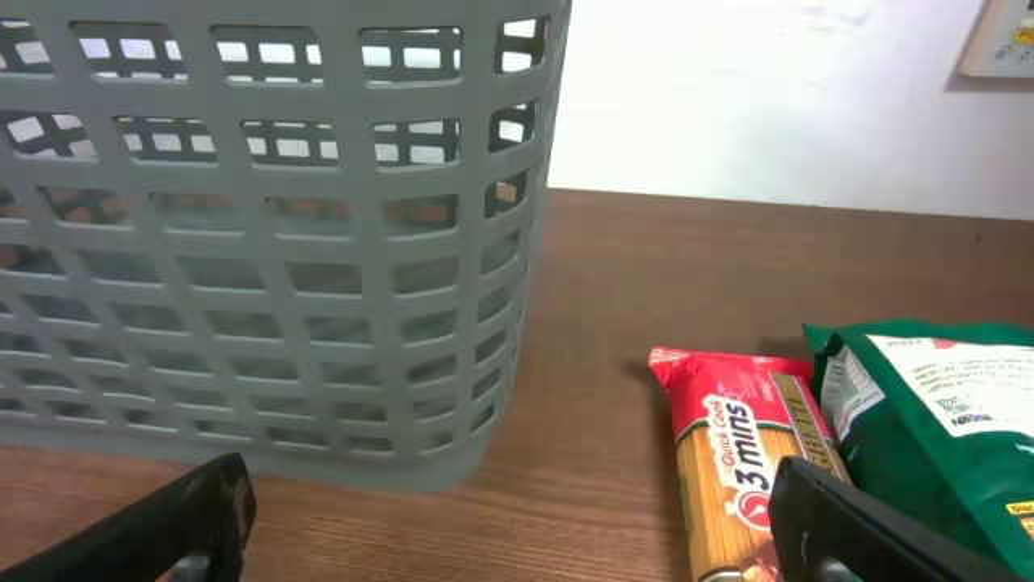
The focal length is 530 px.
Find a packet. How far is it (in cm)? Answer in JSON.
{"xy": [745, 409], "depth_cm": 27.0}
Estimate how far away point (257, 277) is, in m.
0.17
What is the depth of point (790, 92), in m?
0.52
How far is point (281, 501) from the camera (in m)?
0.26
